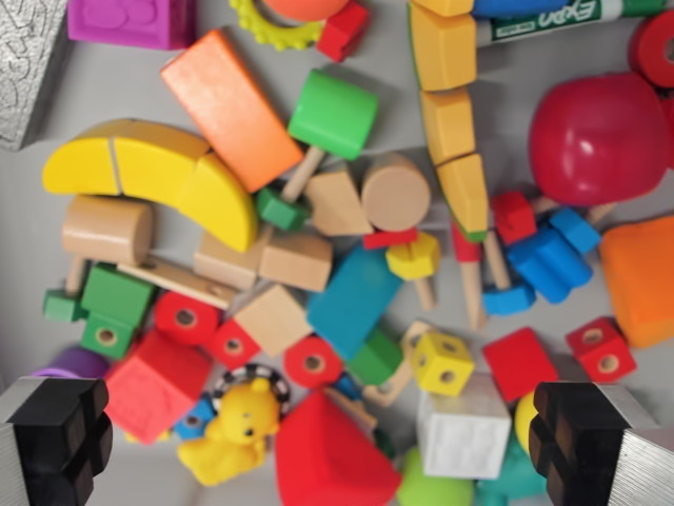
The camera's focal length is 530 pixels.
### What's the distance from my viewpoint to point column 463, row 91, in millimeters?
318

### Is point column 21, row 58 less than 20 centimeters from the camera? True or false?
False

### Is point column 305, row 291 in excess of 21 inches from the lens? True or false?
False

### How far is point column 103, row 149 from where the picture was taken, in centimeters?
32.7

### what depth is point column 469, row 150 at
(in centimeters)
31.3

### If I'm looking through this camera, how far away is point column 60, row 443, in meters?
0.096

